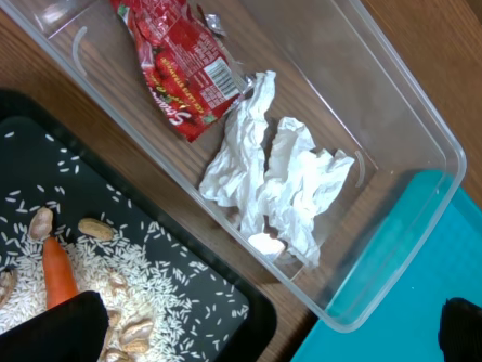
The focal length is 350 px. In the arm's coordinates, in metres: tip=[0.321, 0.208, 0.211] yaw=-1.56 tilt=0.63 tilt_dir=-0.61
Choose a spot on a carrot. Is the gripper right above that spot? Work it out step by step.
Carrot: at (60, 282)
Where the gripper would land: (170, 236)
Offset right in the image ~ -0.077 m
Offset up in the image ~ -0.028 m
Image right, in the arm's axes = (cos(yaw), sin(yaw)) = (cos(-1.56), sin(-1.56)) = (0.011, -1.000)
Image up, in the arm's axes = (-sin(yaw), cos(yaw)) = (1.000, 0.011)
Move = offset right * image right + offset up * image up = -0.077 * (0.011, -1.000) + (-0.028) * (1.000, 0.011) = (-0.029, 0.077) m
Goal = tip + move = (0.321, 0.208) + (-0.029, 0.077) = (0.292, 0.285) m
Length of the move = sqrt((-0.029)**2 + 0.077**2) = 0.082 m
Lined up (within 0.02 m)? 0.082 >= 0.02, so no
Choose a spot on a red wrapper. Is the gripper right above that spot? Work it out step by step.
Red wrapper: at (187, 72)
Where the gripper would land: (170, 236)
Offset right in the image ~ 0.007 m
Offset up in the image ~ 0.133 m
Image right, in the arm's axes = (cos(yaw), sin(yaw)) = (cos(-1.56), sin(-1.56)) = (0.011, -1.000)
Image up, in the arm's axes = (-sin(yaw), cos(yaw)) = (1.000, 0.011)
Move = offset right * image right + offset up * image up = 0.007 * (0.011, -1.000) + 0.133 * (1.000, 0.011) = (0.133, -0.006) m
Goal = tip + move = (0.321, 0.208) + (0.133, -0.006) = (0.454, 0.202) m
Length of the move = sqrt(0.133**2 + (-0.006)**2) = 0.133 m
Lined up (within 0.02 m)? 0.133 >= 0.02, so no
